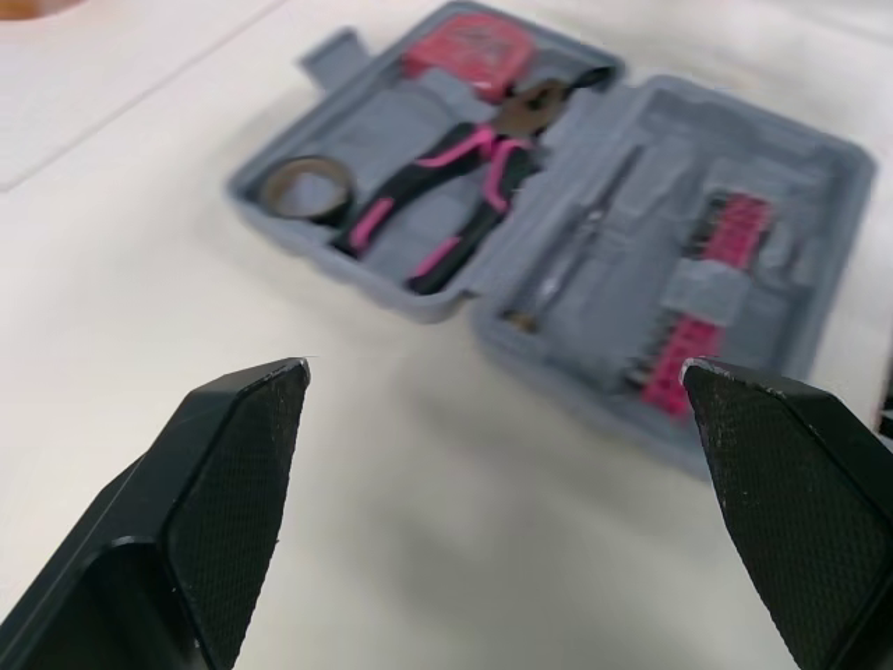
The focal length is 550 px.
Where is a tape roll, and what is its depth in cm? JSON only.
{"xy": [304, 187], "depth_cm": 25.8}
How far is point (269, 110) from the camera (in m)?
0.295
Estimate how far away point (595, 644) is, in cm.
16.4
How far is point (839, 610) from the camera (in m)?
0.062
